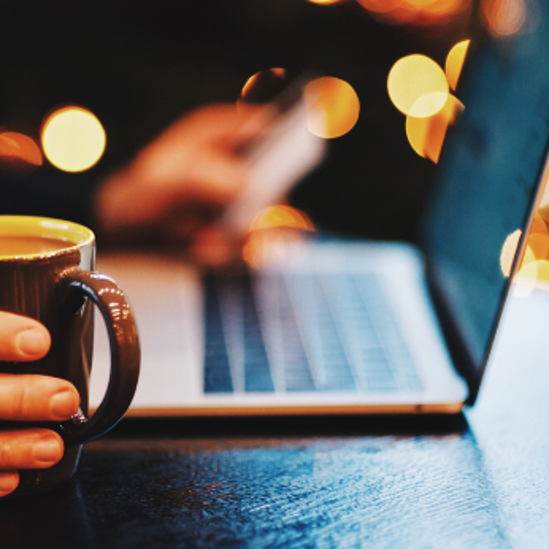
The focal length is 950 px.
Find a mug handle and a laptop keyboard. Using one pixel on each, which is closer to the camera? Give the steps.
Mug handle: at (119, 353), depth: about 37.6 cm
Laptop keyboard: at (302, 335), depth: about 60.5 cm
Compare the depths: 37.6 < 60.5
Answer: mug handle
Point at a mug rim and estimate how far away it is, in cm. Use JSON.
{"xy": [5, 219], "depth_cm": 44.9}
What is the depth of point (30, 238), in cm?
44.7
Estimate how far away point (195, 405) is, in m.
0.495
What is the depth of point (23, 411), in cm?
38.6
